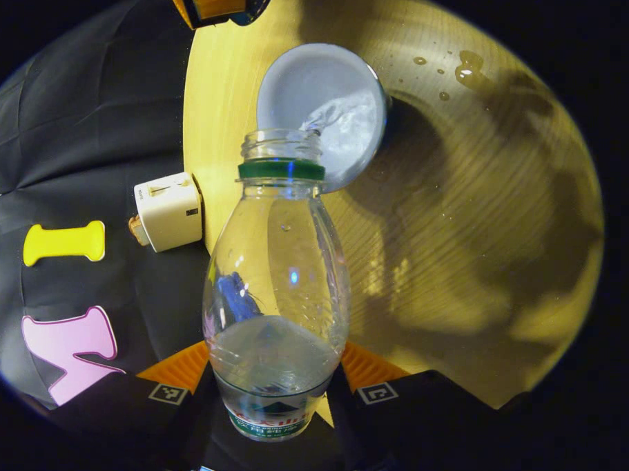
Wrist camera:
Given the bottle @ <275, 280> and the surface at <160, 138>, the farther one from the lens is the surface at <160, 138>.
From where the picture was taken, the surface at <391, 376> is about 74 mm away.
The camera is separated from the surface at <190, 264> by 507 mm.
The scene depth at the surface at <257, 307> is 66 mm.
